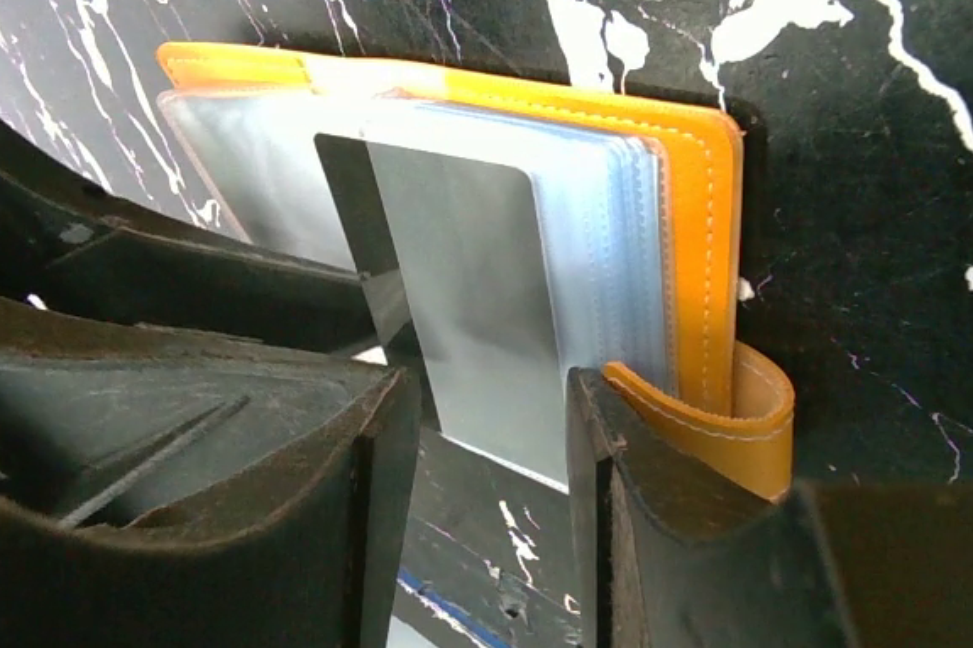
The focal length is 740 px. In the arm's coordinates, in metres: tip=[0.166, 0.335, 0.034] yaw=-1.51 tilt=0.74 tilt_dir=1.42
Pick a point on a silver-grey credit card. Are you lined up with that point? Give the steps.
Silver-grey credit card: pixel (478, 308)
Where the gripper would land if lowered vertically: (521, 356)
Gap right in the picture ≈ -0.011 m
Gap up in the picture ≈ 0.008 m
Picture right, in the arm's axes = (cos(yaw), sin(yaw)) = (cos(-1.51), sin(-1.51)) = (0.061, -0.998)
Picture up, in the arm's axes = (-sin(yaw), cos(yaw)) = (0.998, 0.061)
Move = gap right × picture right + gap up × picture up = -0.011 × (0.061, -0.998) + 0.008 × (0.998, 0.061) = (0.007, 0.011) m
Target = tip + move = (0.166, 0.335) + (0.007, 0.011) = (0.173, 0.346) m
Distance to move = √(0.007² + 0.011²) = 0.013 m
Lined up (within 0.02 m)? 0.013 < 0.02, so yes
